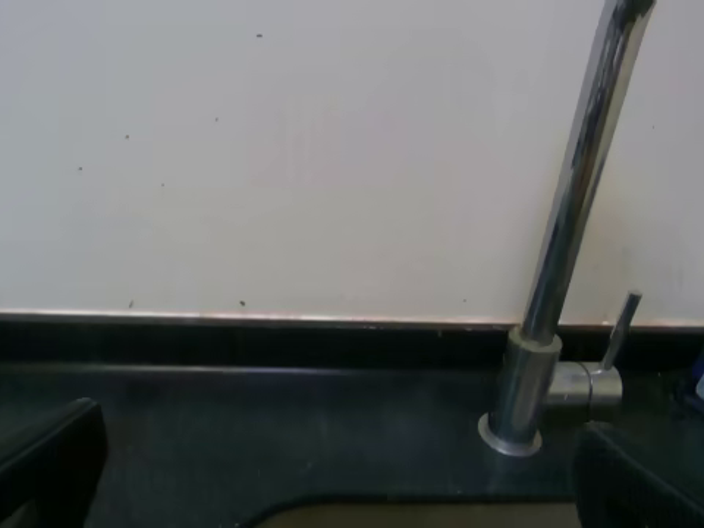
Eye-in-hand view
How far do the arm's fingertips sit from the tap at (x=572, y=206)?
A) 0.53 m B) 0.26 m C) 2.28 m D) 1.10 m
B
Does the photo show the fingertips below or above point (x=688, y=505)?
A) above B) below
A
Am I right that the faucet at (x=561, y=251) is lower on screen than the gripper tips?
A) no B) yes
A
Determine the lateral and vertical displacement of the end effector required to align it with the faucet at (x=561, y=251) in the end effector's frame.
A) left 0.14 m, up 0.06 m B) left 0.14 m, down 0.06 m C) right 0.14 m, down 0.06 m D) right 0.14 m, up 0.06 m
C
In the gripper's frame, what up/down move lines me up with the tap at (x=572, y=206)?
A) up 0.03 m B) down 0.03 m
B
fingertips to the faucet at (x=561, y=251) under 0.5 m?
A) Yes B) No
A
